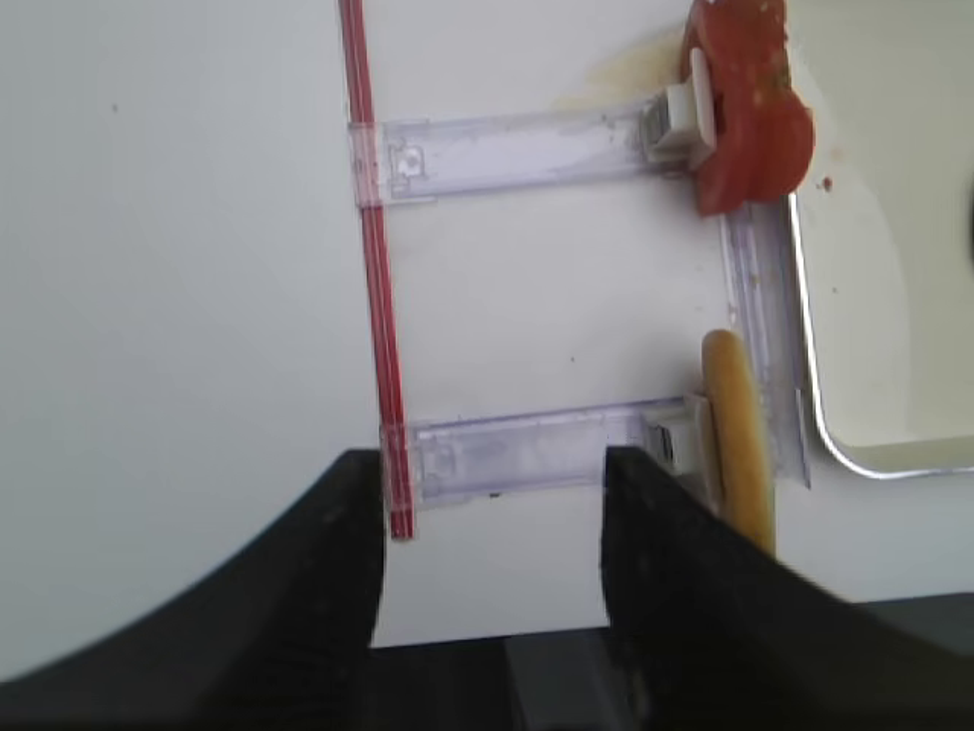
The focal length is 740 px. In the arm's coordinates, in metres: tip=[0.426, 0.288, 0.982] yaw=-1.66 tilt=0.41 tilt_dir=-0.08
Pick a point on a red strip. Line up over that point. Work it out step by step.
Red strip: at (353, 23)
Spot straight below the gripper: (488, 408)
Gap right in the picture ≈ -0.061 m
Gap up in the picture ≈ 0.177 m
Picture right, in the arm's axes = (cos(yaw), sin(yaw)) = (cos(-1.66), sin(-1.66)) = (-0.089, -0.996)
Picture up, in the arm's axes = (-sin(yaw), cos(yaw)) = (0.996, -0.089)
Move = gap right × picture right + gap up × picture up = -0.061 × (-0.089, -0.996) + 0.177 × (0.996, -0.089) = (0.182, 0.045) m
Target = tip + move = (0.426, 0.288) + (0.182, 0.045) = (0.608, 0.333) m
Distance to move = √(0.182² + 0.045²) = 0.187 m
Lined up before the move (within 0.02 m)? 0.187 ≥ 0.02, so no
